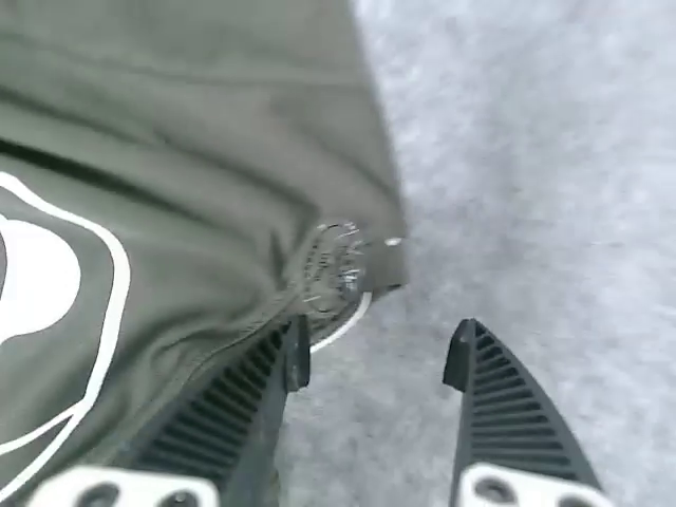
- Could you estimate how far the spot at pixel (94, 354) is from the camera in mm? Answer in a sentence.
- I'd estimate 159 mm.
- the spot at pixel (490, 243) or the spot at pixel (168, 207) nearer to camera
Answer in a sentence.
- The spot at pixel (168, 207) is closer to the camera.
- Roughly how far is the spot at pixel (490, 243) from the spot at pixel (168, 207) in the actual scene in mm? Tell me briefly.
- Just about 133 mm.
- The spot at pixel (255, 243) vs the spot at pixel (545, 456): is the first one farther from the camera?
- Yes.
